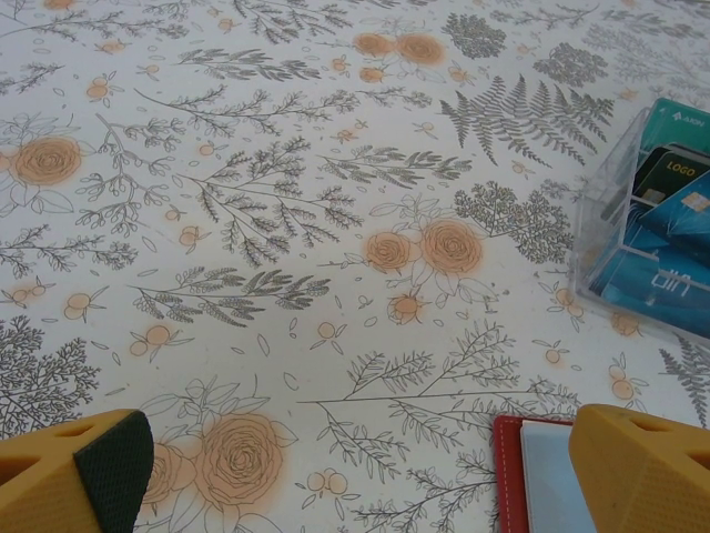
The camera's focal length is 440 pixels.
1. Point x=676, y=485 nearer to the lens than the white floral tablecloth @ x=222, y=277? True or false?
True
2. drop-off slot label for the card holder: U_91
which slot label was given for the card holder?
Slot U_91
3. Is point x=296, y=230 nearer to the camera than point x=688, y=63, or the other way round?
Point x=296, y=230
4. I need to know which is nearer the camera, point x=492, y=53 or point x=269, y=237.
Point x=269, y=237
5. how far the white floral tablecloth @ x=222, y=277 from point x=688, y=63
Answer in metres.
Around 0.469 m
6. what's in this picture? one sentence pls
A wrist-camera view of a white surface printed with peach roses and grey sprigs, with a clear holder of cards at the right, a red-edged item at the bottom, and yellow gripper fingers in the lower corners.
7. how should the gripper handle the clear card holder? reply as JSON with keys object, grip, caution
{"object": "clear card holder", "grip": "close gently on the outer walls and keep it level", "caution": "don't squeeze hard or tip it, the cards could slide out and the plastic may crack"}
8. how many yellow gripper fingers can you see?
There are two yellow gripper fingers in view.
